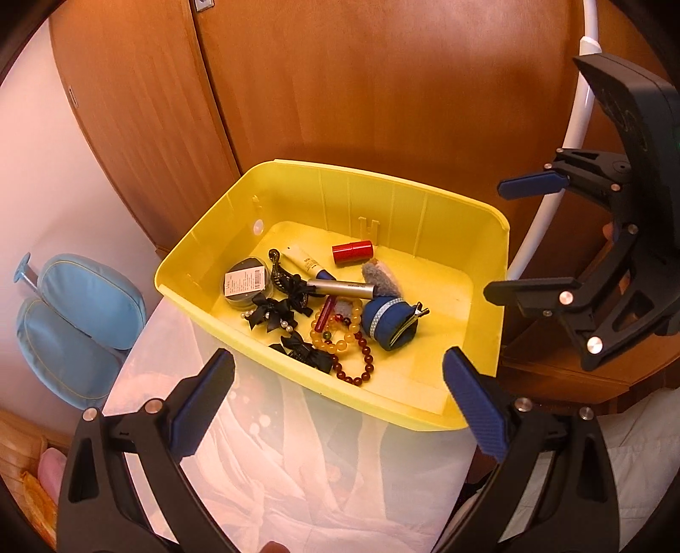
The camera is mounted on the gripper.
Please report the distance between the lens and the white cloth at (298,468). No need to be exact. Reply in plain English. The z-distance from the camera to the white cloth at (298,468) is 9 in.
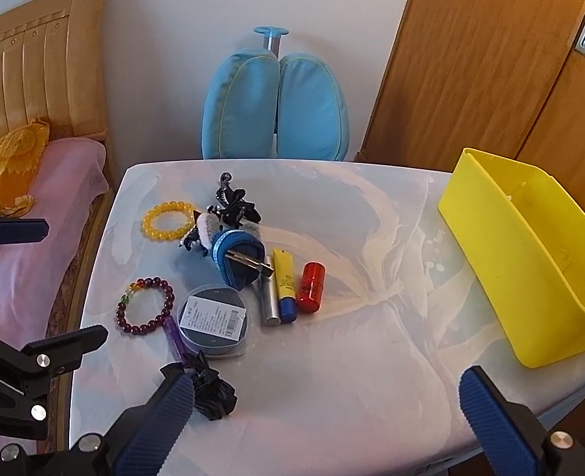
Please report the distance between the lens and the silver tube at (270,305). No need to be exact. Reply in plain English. The z-distance from the camera to the silver tube at (270,305) is 13 in.
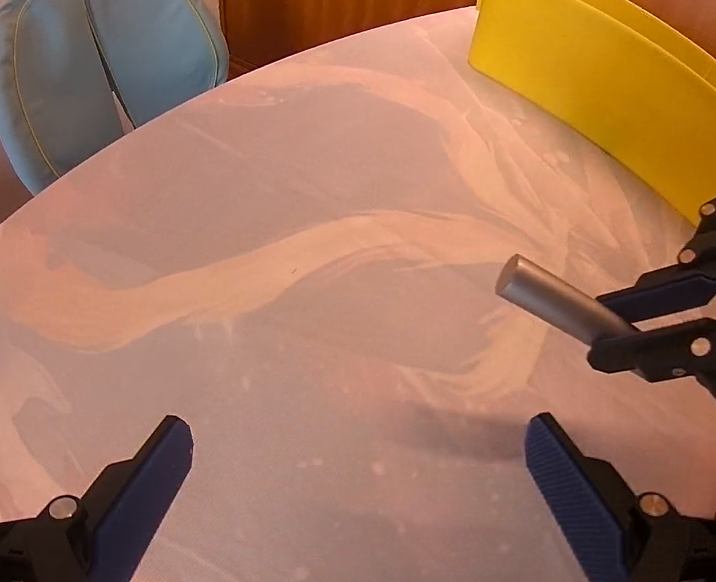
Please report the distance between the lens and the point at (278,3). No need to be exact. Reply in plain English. The z-distance from the camera to the point at (278,3) is 32 in.
